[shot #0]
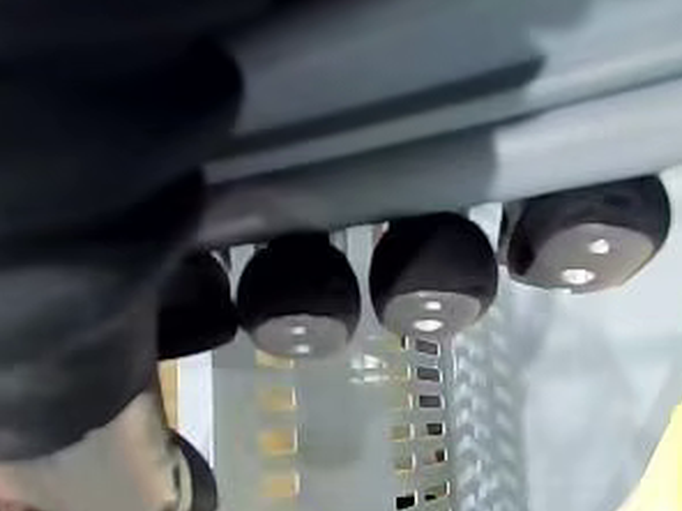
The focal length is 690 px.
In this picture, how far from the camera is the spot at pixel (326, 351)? 11 cm
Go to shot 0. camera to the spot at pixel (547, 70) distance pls 7 cm
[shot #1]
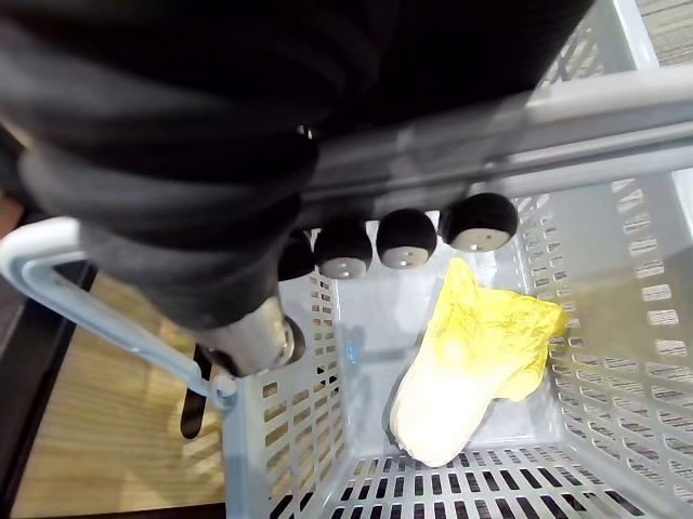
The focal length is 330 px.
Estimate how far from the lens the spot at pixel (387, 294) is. 34 cm
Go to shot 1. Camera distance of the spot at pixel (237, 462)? 18 cm
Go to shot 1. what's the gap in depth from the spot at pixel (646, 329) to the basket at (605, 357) 4 cm
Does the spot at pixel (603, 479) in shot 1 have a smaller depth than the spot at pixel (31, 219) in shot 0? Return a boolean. False
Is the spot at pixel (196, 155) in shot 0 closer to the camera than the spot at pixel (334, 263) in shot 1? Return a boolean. True
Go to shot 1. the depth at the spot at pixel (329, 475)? 27 cm
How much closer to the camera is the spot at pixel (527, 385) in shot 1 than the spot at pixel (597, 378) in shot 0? 6 cm
